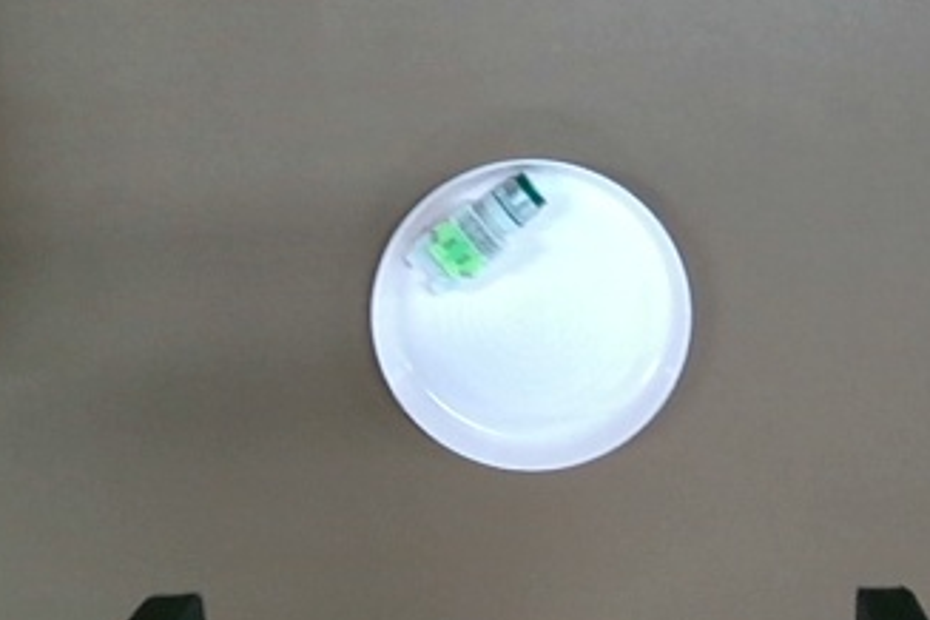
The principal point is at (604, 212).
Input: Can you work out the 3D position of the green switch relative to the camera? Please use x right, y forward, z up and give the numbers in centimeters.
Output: (-7.0, 62.0, -1.2)
